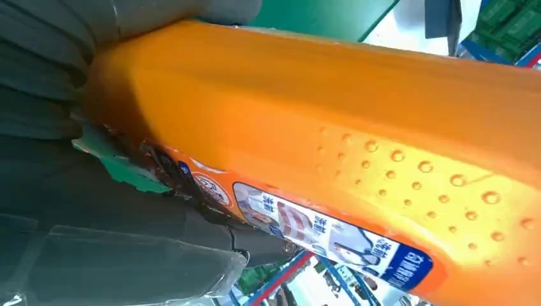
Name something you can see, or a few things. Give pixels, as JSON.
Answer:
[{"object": "orange bottle", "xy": [332, 141]}]

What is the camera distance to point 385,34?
0.74m
